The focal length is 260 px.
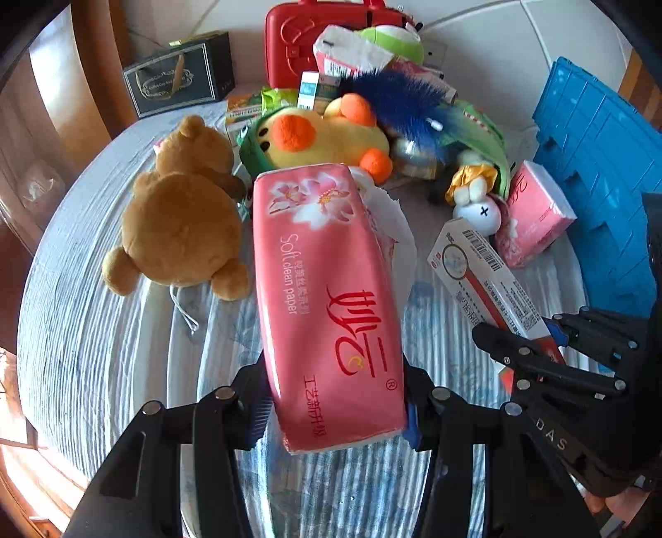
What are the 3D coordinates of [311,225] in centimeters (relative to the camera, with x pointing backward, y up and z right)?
(-9.6, 2.0, -0.7)

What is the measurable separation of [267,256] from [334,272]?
26 millimetres

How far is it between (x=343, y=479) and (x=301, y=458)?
0.128 ft

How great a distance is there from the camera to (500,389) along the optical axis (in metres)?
0.177

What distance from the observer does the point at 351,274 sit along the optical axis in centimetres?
9.0

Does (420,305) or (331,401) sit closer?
(331,401)

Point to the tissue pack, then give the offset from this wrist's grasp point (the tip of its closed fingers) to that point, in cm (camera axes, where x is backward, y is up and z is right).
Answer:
(331,297), offset (4.3, 2.8, 0.1)

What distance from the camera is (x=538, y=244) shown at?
203 millimetres

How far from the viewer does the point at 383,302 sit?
8.8 centimetres

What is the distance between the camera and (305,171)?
4.23 inches

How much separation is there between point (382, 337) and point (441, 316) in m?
0.162

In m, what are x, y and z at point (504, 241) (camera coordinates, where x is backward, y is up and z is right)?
(-0.243, 0.041, 0.204)

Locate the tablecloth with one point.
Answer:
(103, 331)

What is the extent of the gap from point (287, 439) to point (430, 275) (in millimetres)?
210

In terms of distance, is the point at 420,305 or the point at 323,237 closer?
the point at 323,237

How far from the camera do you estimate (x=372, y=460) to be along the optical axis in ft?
0.544

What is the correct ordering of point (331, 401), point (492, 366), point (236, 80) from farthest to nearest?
1. point (236, 80)
2. point (492, 366)
3. point (331, 401)

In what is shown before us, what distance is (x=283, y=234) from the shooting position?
0.311ft

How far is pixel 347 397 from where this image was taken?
0.078 metres
